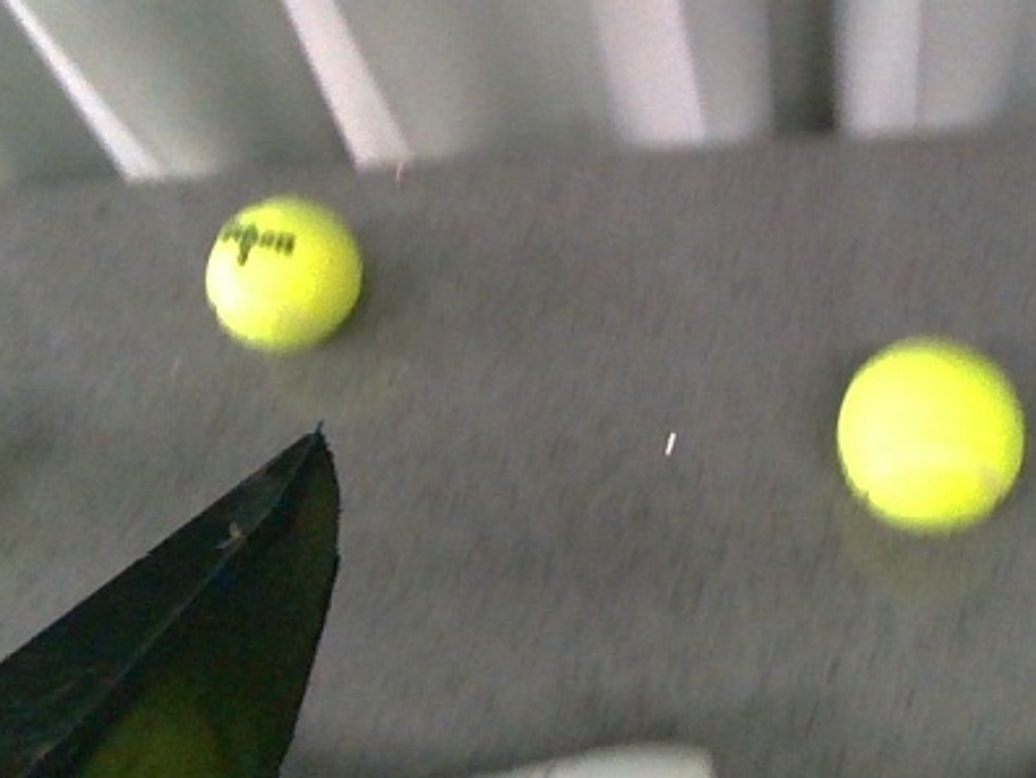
[request] How far off is the yellow tennis ball @ x=932, y=419 from whoever took this picture?
[reply] ~0.363 meters.
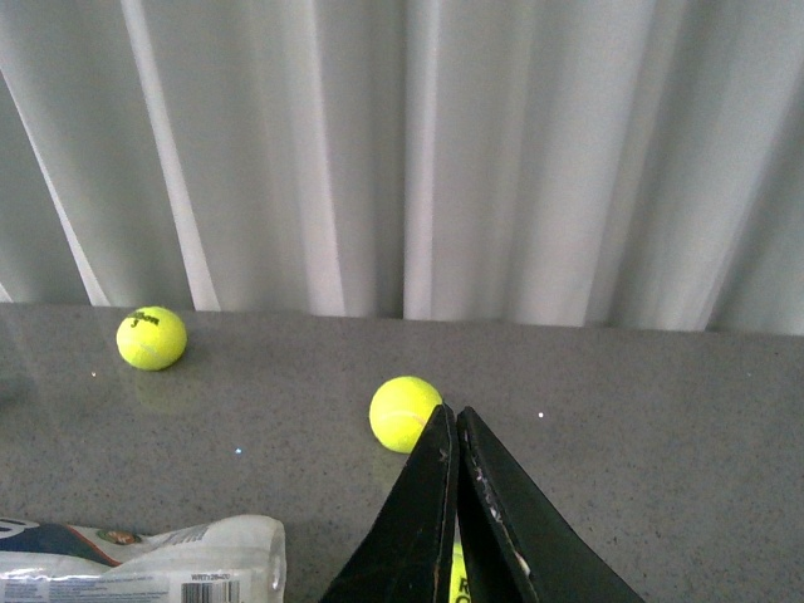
[request] How far off is the yellow tennis ball @ x=152, y=336 from whoever took this picture?
[reply] ~0.528 meters.
